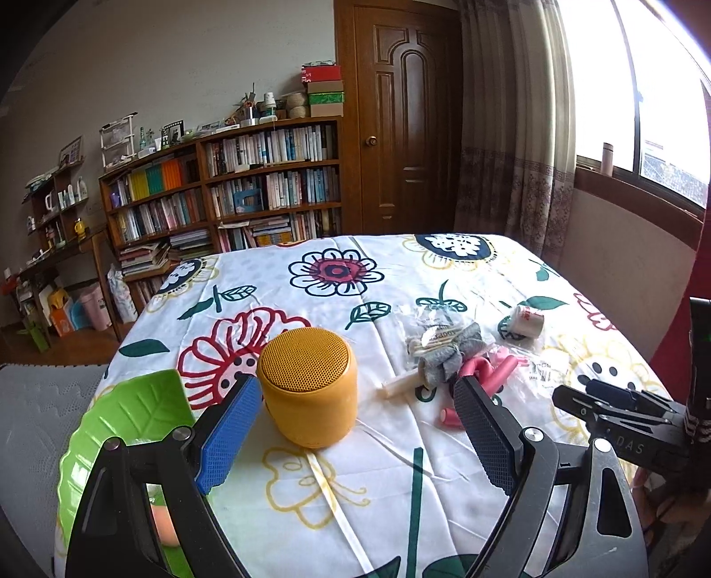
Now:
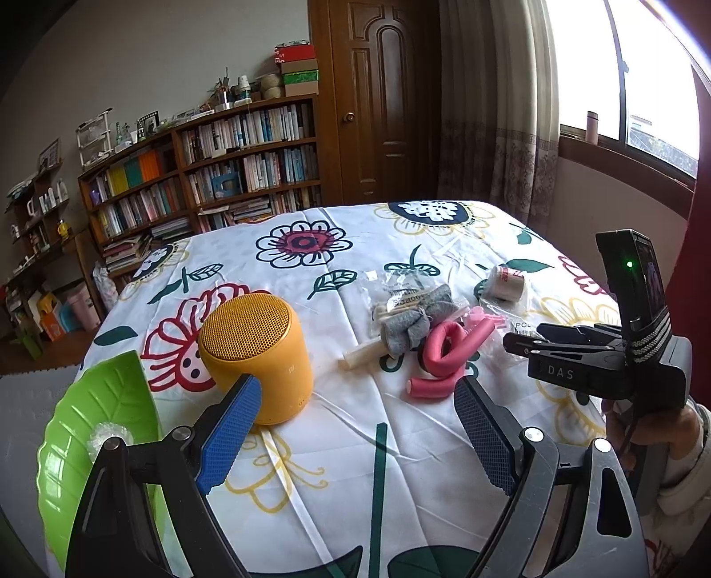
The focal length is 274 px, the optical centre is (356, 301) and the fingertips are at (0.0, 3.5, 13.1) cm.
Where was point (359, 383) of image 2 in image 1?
[397, 411]
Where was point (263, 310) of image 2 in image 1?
[323, 345]
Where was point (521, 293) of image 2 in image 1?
[540, 331]
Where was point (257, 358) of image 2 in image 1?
[321, 390]
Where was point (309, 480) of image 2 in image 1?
[353, 499]
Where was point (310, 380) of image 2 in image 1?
[356, 408]
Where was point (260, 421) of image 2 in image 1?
[306, 444]
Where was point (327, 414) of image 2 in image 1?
[368, 438]
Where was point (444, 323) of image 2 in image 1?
[474, 359]
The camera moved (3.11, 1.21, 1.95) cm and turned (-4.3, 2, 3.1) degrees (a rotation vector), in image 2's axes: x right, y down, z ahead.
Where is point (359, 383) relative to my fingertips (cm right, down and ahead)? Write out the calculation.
Same point in image 1: (397, 411)
Lens distortion: too large to triangulate
Estimated depth: about 22.0 cm
Right of the camera: about 0.3 cm
Down from the camera: about 6.8 cm
Offset = (right, down, depth) - fingertips = (0.3, 6.8, 22.0) - (0.0, 3.5, 13.1) = (0.3, 3.3, 8.9) cm
Between the fingers? no
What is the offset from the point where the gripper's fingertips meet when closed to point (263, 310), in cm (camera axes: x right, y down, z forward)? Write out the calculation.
Same point in image 1: (323, 345)
Lens distortion: too large to triangulate
Estimated depth: about 17.1 cm
Right of the camera: about -6.1 cm
Down from the camera: about 0.6 cm
Offset = (right, down, depth) - fingertips = (-6.1, 0.6, 17.1) - (0.0, 3.5, 13.1) = (-6.1, -2.9, 4.0) cm
Between the fingers? no
